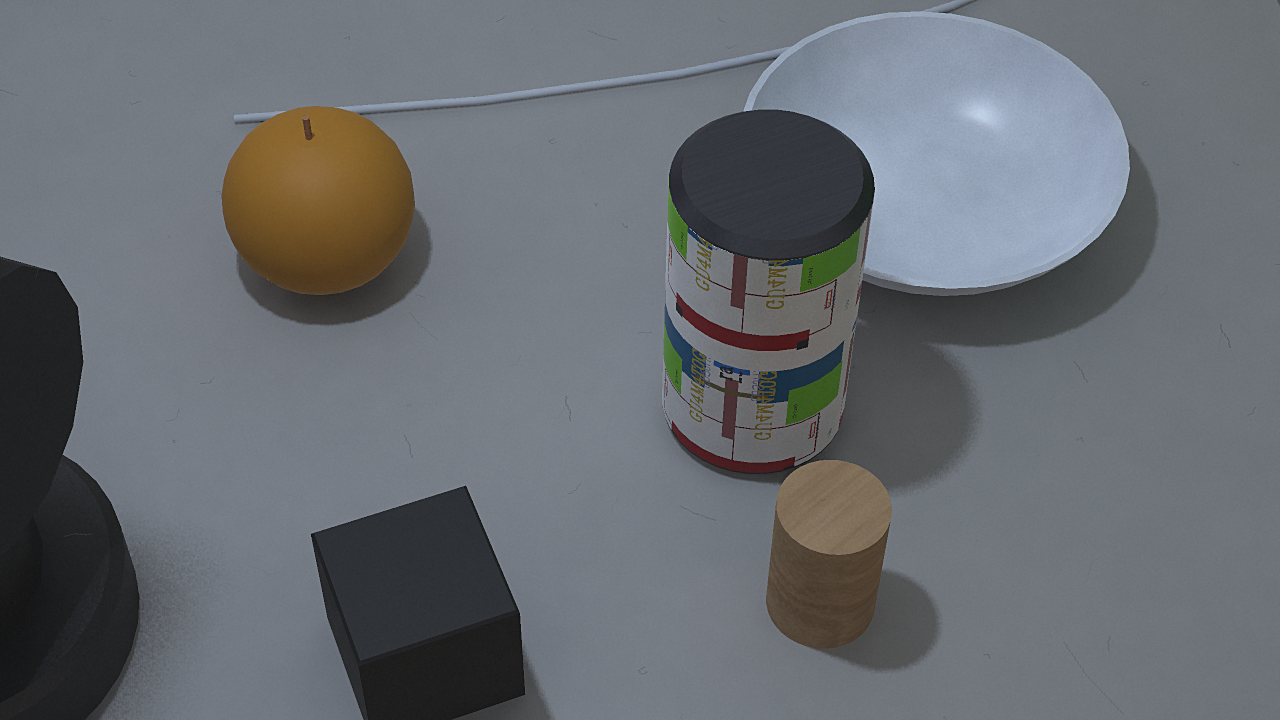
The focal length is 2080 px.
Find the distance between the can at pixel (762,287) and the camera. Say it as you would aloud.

Sixty-six centimetres

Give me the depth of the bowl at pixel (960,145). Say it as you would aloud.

Eighty-four centimetres

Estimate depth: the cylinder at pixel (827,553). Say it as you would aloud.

Sixty-five centimetres

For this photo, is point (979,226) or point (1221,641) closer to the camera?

Point (1221,641)

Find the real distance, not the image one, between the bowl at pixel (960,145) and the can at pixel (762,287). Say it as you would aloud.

Twenty-one centimetres

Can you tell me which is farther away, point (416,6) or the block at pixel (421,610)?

Point (416,6)

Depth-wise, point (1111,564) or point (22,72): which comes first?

Point (1111,564)

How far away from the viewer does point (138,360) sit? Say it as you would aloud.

Seventy-seven centimetres

